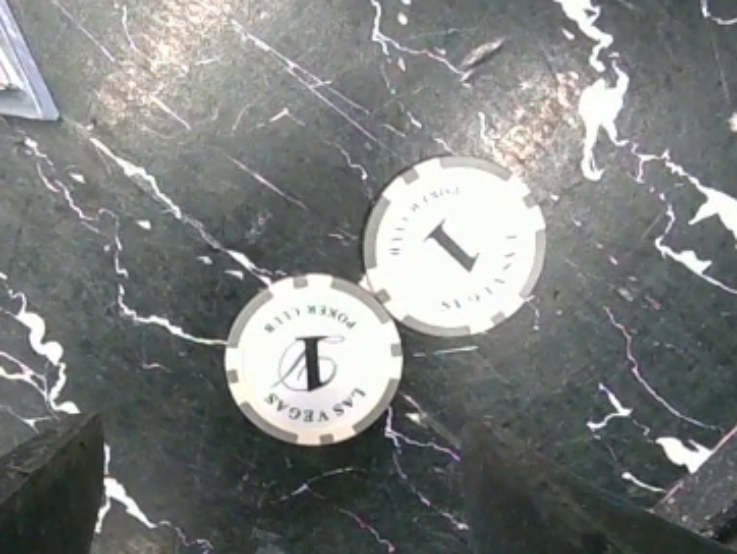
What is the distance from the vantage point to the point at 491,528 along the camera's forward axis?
123mm

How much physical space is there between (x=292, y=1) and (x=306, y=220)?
0.148 ft

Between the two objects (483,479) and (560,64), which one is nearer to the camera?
(483,479)

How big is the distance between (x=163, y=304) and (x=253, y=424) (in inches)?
1.38

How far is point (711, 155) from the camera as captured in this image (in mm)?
184

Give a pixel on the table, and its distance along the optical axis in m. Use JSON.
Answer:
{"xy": [672, 9], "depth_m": 0.177}

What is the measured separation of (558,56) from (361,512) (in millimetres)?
112

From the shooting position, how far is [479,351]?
0.186 meters

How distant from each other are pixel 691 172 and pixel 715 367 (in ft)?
0.153

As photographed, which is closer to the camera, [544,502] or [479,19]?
[544,502]

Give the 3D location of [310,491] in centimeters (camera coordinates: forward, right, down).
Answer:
(18.8, -1.4, 5.2)

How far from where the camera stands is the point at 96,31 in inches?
6.44

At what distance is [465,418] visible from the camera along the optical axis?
0.189 metres

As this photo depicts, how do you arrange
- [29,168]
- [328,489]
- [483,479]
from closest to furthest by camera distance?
[483,479] < [29,168] < [328,489]

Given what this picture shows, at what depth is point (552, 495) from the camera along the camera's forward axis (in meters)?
0.103

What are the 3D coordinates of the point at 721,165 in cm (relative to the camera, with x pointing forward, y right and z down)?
(18.4, 7.7, -2.4)

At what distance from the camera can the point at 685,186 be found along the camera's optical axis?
184mm

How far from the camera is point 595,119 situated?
0.179 metres
